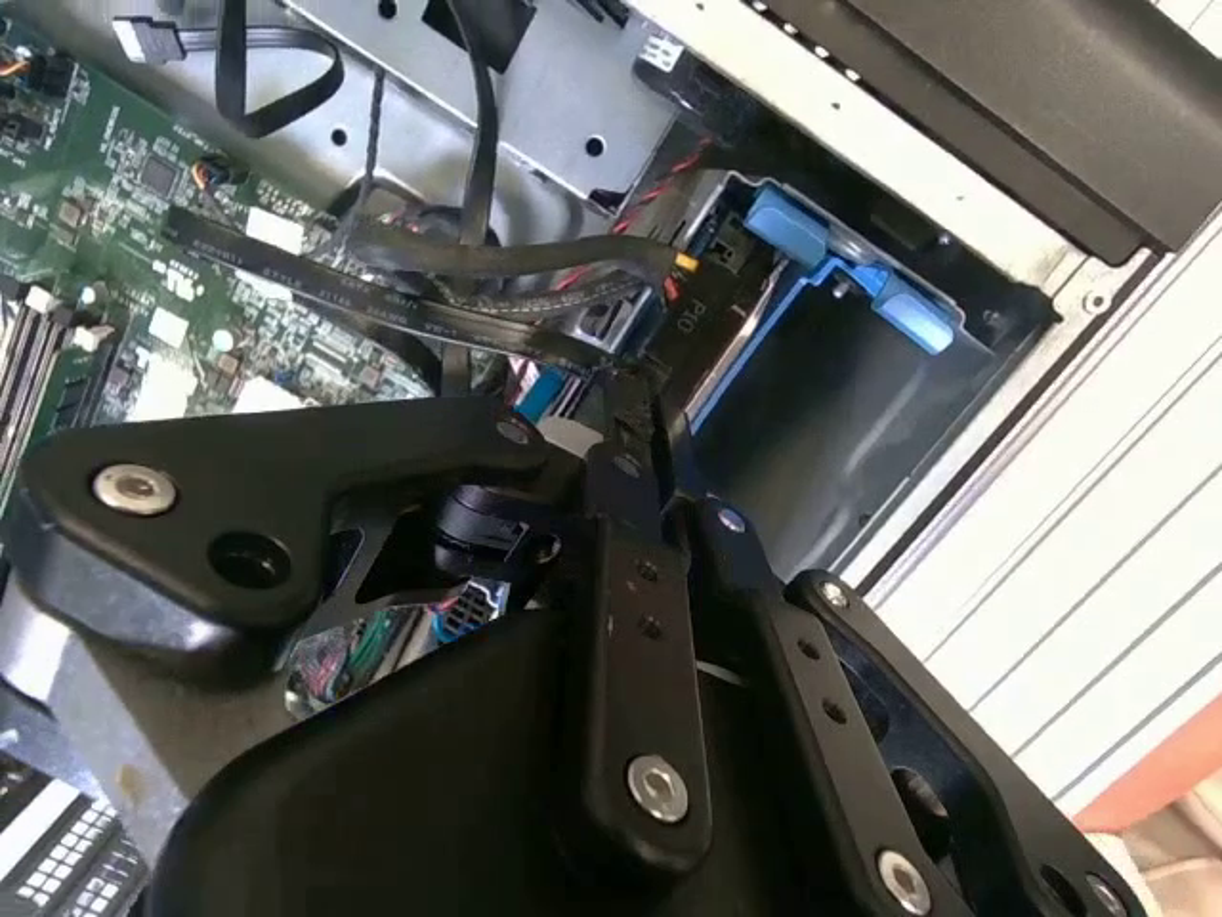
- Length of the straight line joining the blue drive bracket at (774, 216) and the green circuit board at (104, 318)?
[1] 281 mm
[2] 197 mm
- 1
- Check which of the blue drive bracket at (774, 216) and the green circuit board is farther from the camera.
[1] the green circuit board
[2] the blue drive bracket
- 1
